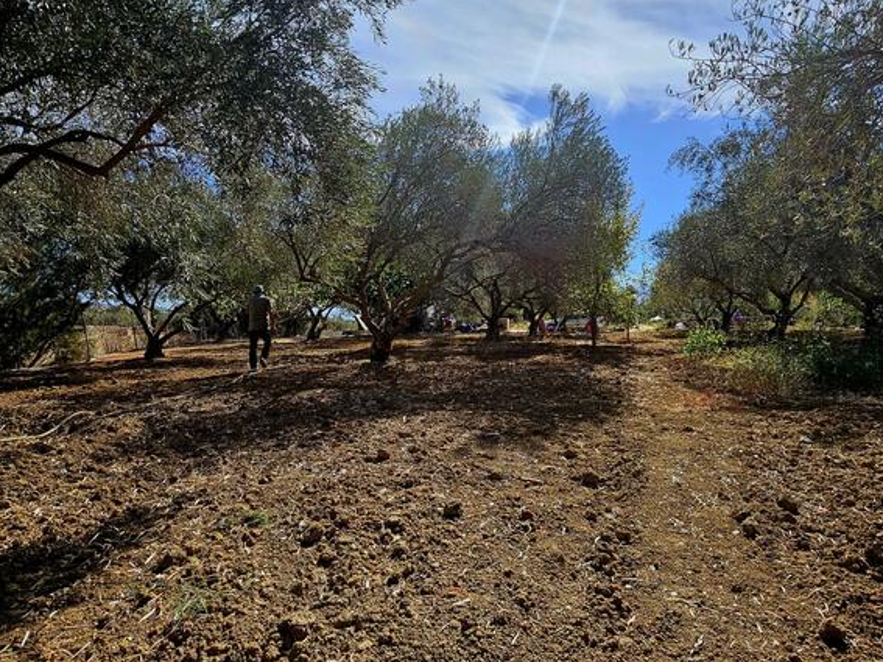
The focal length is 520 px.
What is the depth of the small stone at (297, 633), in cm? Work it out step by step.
Opposite edges: (278, 639), (313, 620)
Real size ≈ 18.1 cm
Size in pixels = √((313 - 278)² + (639 - 620)²) = 40 px
Distance = focal length · real size / size in pixels = 520 · 18.1 / 40 = 235.3 cm
